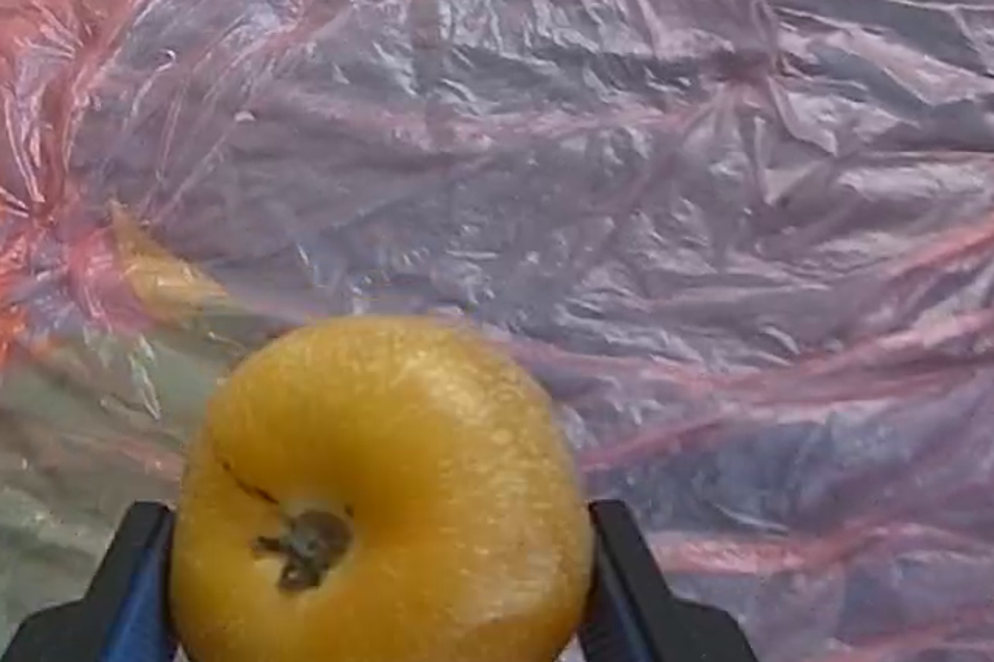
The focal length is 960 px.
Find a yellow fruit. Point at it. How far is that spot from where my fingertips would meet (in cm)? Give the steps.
Where the fingertips would meet: pixel (381, 539), depth: about 12.9 cm
Yellow fruit: pixel (382, 546), depth: about 9.4 cm
Forward = object depth - fingertip depth = 9.4 - 12.9 = -3.5 cm
Right of the fingertips: about 0.0 cm
Down from the fingertips: about -0.9 cm
Total distance = sqrt(forward^2 + right^2 + down^2) = sqrt((-3.5)^2 + 0.0^2 + (-0.9)^2) = 3.6 cm
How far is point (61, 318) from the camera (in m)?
0.285
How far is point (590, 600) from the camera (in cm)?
10.1
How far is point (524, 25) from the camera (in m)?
0.321
